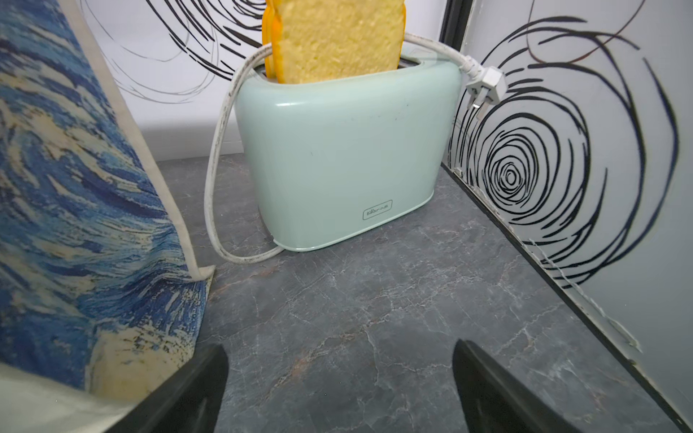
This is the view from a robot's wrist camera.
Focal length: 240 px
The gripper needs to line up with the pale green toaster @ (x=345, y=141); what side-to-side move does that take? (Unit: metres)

0.003 m right

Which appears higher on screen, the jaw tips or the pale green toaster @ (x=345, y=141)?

The pale green toaster @ (x=345, y=141)

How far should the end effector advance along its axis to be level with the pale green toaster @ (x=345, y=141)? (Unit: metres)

Approximately 0.144 m

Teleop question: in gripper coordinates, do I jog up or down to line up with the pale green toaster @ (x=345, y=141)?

Up

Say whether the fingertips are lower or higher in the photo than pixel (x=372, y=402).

Higher

